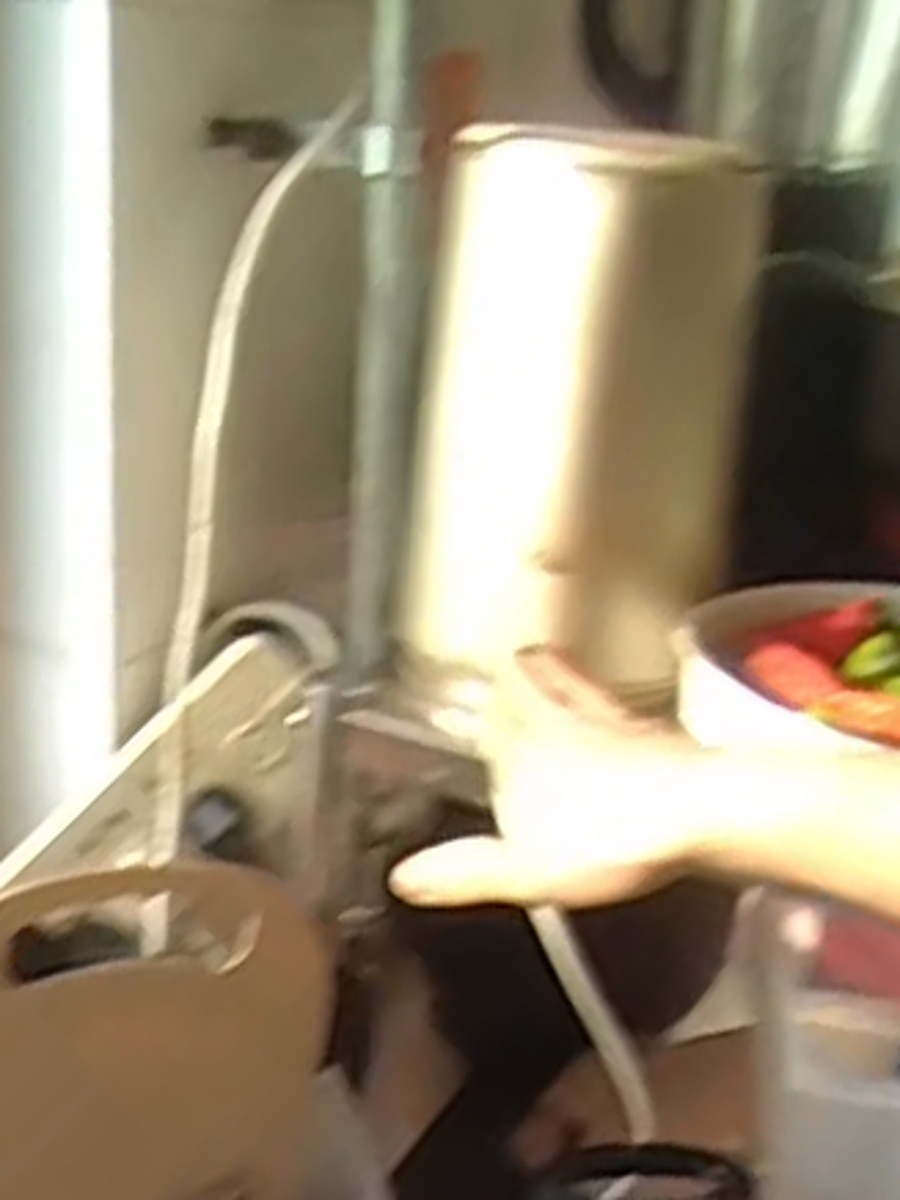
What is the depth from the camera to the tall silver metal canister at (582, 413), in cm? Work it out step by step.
Edge pixels: (693, 135), (622, 699)
Physical span across the view ≈ 23.7 cm
Apparent span = sqrt((693 - 622)^2 + (699 - 135)^2) = 568 px
Focal length ≈ 1560 px
Depth = focal length * physical span / apparent span = 1560 * 23.7 / 568 = 65.1 cm
